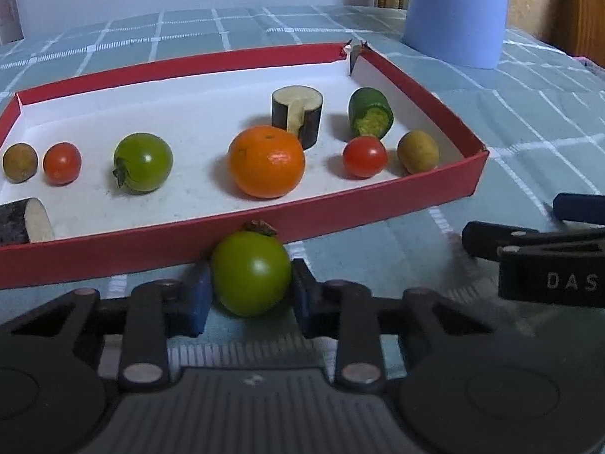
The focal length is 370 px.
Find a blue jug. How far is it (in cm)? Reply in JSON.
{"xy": [455, 21], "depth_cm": 38.9}
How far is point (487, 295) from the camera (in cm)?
15.3
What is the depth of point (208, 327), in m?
0.148
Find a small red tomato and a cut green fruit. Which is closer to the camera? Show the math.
Small red tomato: at (364, 154), depth ≈ 21.4 cm
Cut green fruit: at (369, 109), depth ≈ 24.0 cm
Compare the depths: 21.4 < 24.0
Closer: small red tomato
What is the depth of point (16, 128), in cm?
25.7
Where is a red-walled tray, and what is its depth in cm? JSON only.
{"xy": [194, 102], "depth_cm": 30.0}
